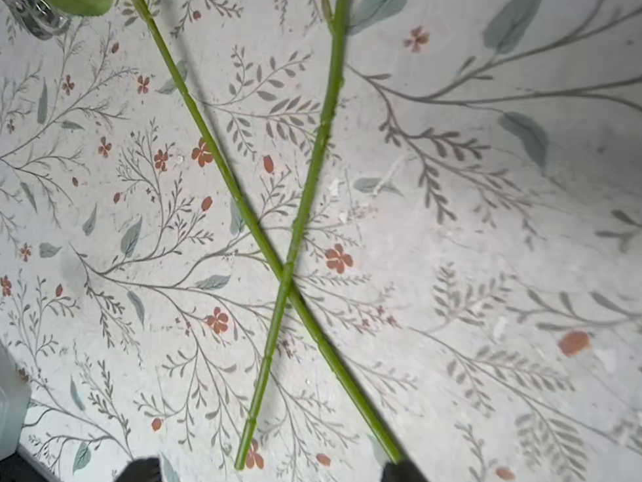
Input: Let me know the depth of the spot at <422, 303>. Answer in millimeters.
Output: 212 mm.
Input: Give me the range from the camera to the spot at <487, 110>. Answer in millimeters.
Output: 195 mm.
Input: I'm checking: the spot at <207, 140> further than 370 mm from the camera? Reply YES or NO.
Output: NO.
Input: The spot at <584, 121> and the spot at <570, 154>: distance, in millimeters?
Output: 12 mm.
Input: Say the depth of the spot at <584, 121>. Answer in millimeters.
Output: 180 mm.
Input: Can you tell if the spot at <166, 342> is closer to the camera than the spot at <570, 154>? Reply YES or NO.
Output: NO.
